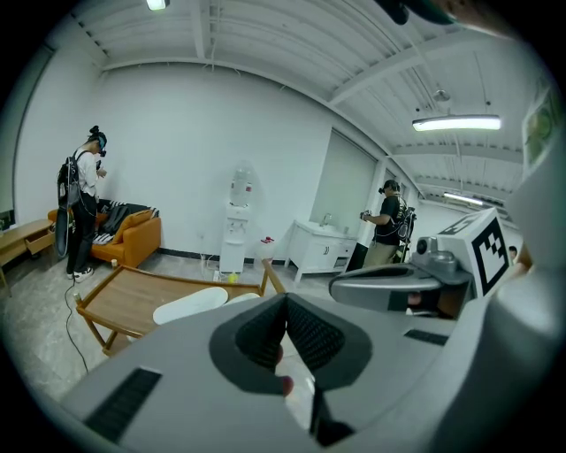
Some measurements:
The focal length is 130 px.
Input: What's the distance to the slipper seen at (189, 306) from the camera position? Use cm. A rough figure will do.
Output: around 34 centimeters
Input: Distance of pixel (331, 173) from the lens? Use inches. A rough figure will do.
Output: around 83 inches
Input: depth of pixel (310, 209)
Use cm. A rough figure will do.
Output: around 207 centimeters
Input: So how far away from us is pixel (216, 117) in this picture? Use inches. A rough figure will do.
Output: around 50 inches
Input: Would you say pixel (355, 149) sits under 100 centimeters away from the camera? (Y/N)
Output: N
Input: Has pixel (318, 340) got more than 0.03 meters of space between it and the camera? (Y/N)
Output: Y
